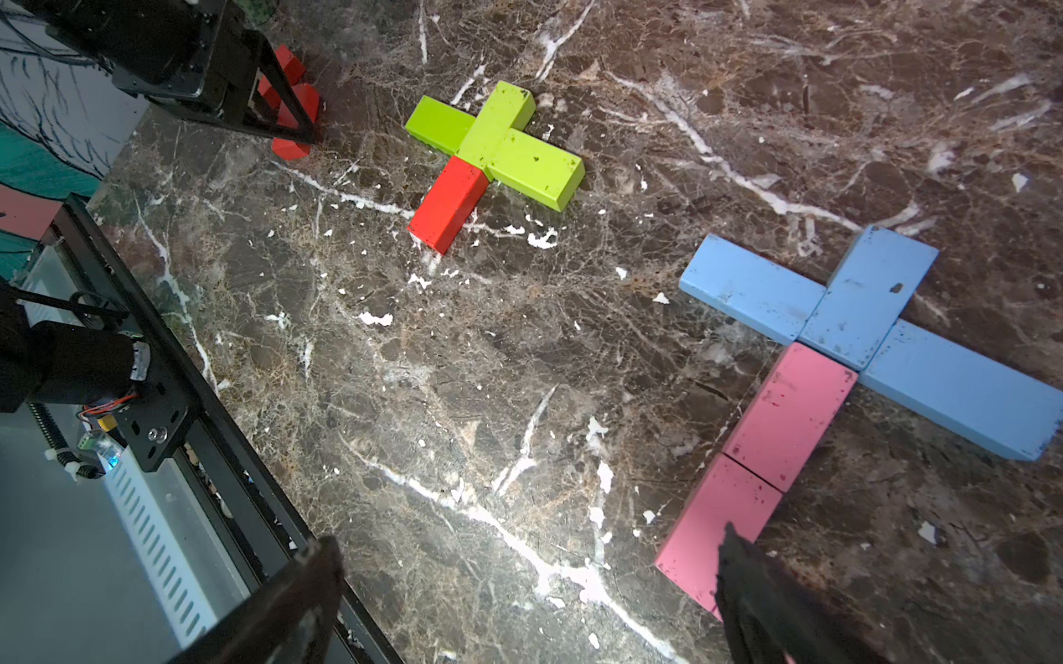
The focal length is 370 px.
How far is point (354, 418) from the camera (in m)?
0.271
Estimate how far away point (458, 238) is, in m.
0.272
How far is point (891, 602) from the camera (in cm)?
16.0
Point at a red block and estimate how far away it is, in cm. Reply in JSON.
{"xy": [459, 187], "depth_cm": 26.1}
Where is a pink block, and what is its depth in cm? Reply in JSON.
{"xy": [791, 411], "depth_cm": 17.3}
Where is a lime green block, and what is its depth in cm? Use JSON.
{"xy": [544, 171], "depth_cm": 24.1}
